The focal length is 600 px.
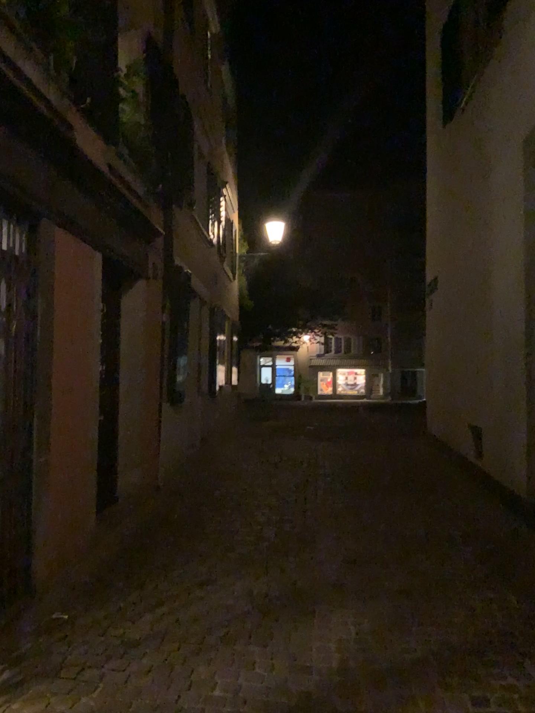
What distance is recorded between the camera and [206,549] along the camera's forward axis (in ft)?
13.6

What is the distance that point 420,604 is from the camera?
3264 mm

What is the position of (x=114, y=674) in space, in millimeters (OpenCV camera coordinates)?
(-655, 1400, 2562)

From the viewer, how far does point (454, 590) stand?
344 centimetres

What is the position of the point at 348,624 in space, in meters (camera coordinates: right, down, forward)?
(0.42, 1.41, 3.05)

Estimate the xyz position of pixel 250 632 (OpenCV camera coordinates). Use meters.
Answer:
(-0.08, 1.41, 2.96)

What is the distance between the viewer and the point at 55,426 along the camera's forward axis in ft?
11.7

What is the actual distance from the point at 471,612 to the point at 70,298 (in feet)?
9.57

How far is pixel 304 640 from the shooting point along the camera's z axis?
2.89 m

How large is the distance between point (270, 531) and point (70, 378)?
1956mm

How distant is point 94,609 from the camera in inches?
124

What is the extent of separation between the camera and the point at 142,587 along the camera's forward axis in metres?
3.46

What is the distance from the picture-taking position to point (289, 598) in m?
3.36

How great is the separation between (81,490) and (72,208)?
1.80 m

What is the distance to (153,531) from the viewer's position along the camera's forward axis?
4480mm
